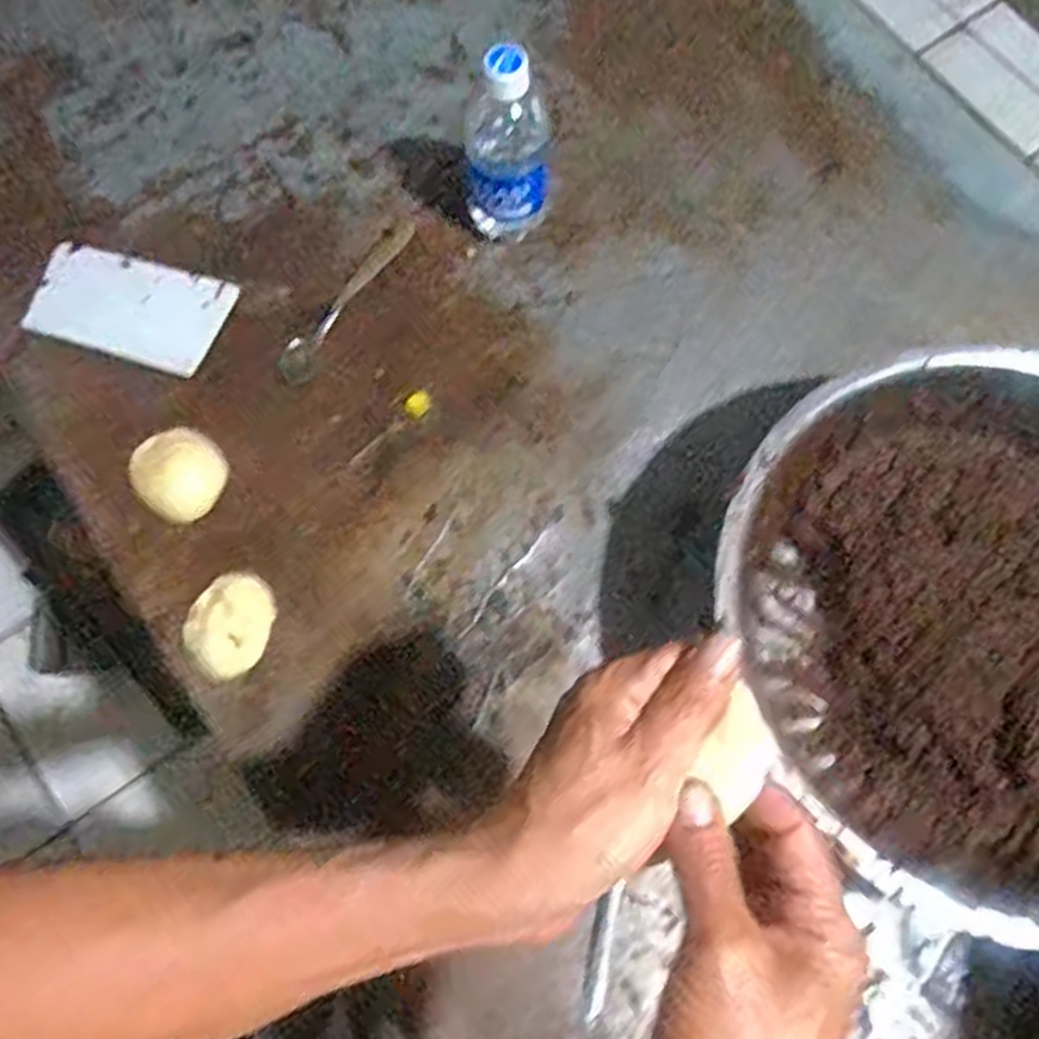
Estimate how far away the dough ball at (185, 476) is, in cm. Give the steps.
Edges: (127, 475), (229, 475)
Physical size ~ 7.6 cm
Size in the image = 229 - 127 = 102 px
Focal length ~ 910 px
Distance = focal length * physical size / size in the image = 910 * 7.6 / 102 = 67.8 cm
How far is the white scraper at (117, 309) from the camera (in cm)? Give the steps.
Edges: (41, 277), (220, 331)
Physical size ~ 15.0 cm
Size in the image = sqrt((220 - 41)**2 + (331 - 277)**2) = 187 px
Distance = focal length * physical size / size in the image = 910 * 15.0 / 187 = 73.0 cm
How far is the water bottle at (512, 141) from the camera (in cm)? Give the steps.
Edges: (506, 42), (506, 238)
Physical size ~ 14.9 cm
Size in the image = 238 - 42 = 196 px
Distance = focal length * physical size / size in the image = 910 * 14.9 / 196 = 69.2 cm
